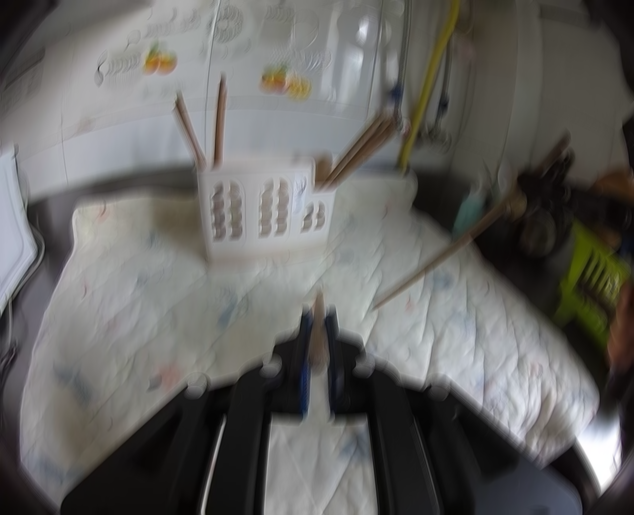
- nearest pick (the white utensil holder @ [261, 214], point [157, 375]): point [157, 375]
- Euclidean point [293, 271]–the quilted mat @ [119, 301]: 24.8 cm
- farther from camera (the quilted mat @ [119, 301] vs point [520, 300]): point [520, 300]
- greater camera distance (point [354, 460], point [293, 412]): point [354, 460]
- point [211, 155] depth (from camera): 39.9 cm
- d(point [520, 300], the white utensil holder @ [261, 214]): 46.3 cm
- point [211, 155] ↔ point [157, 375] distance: 38.1 cm
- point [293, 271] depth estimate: 33.5 cm
